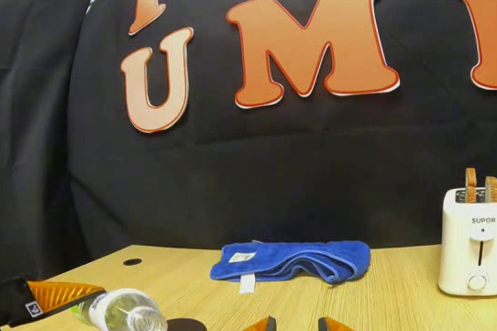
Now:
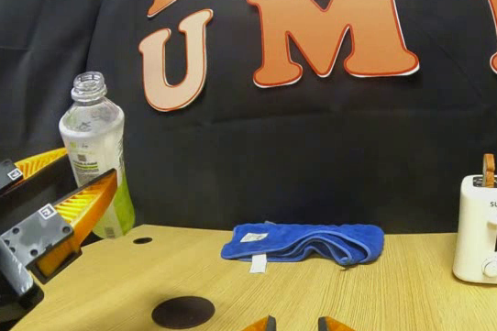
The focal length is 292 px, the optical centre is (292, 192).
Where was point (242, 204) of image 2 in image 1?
[229, 225]
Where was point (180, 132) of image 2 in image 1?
[164, 154]
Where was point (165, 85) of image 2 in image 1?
[148, 106]
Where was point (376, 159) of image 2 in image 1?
[358, 177]
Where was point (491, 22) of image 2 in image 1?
[472, 33]
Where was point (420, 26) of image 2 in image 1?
[399, 40]
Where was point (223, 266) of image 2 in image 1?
[213, 287]
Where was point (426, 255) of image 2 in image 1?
[412, 268]
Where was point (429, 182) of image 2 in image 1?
[411, 199]
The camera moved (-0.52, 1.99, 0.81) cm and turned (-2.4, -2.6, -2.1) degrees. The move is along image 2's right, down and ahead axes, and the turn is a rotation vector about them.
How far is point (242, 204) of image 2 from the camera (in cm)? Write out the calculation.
Match in image 1: (229, 225)
Lens distortion: too large to triangulate
Depth ≈ 70.5 cm
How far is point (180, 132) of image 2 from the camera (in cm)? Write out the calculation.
Match in image 1: (164, 154)
Lens distortion: too large to triangulate
Depth ≈ 71.3 cm
